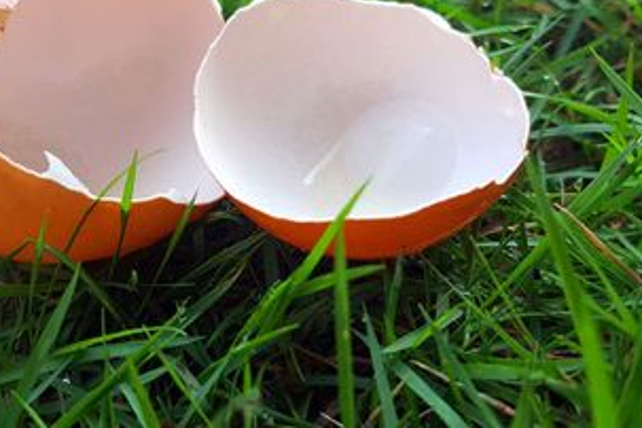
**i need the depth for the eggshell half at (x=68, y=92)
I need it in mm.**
233 mm.

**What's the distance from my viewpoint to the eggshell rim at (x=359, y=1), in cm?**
22.5 cm.

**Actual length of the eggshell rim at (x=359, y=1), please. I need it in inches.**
1.6 in.

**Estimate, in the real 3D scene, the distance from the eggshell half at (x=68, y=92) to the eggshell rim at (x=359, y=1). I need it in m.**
0.041 m.

